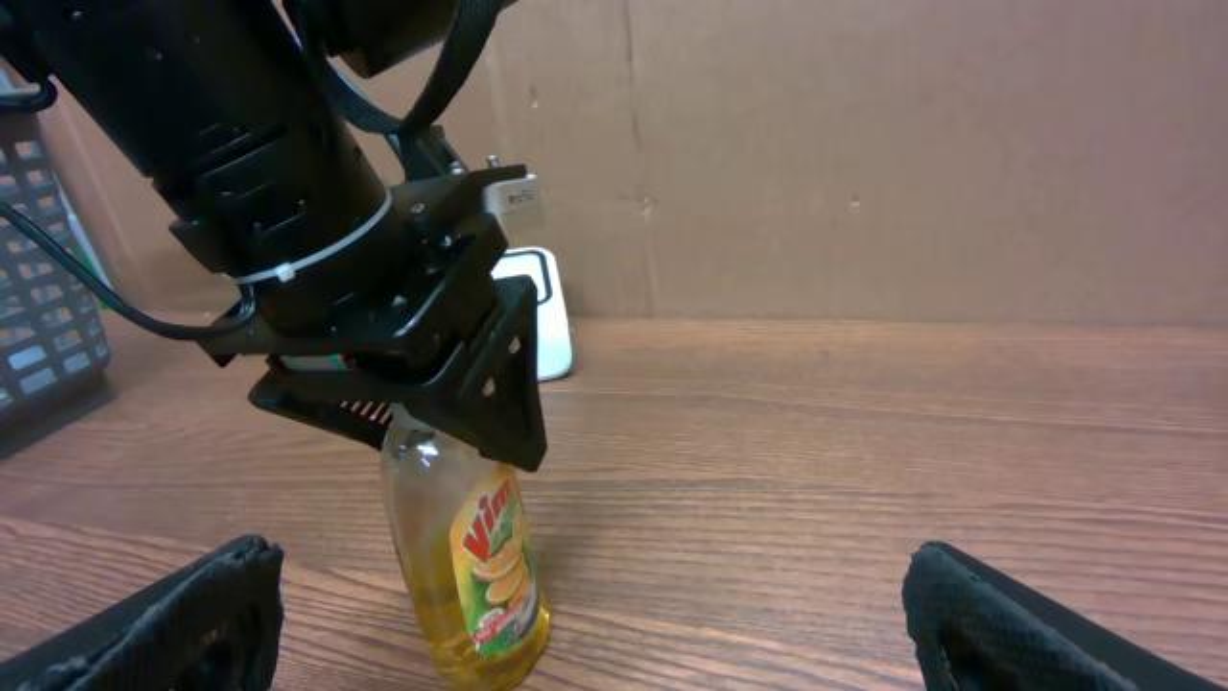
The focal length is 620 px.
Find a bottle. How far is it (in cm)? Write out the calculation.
Location: (453, 507)
Edge pixels: (400, 559), (525, 530)
Apparent size = sqrt((525 - 400)**2 + (559 - 530)**2) = 128 px
Real size ~ 5.2 cm
Depth = focal length * real size / apparent size = 620 * 5.2 / 128 = 25.2 cm
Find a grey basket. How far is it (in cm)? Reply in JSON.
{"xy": [52, 342], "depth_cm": 54.4}
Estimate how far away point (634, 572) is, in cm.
33.9
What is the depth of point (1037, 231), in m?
0.524
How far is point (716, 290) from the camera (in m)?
0.630
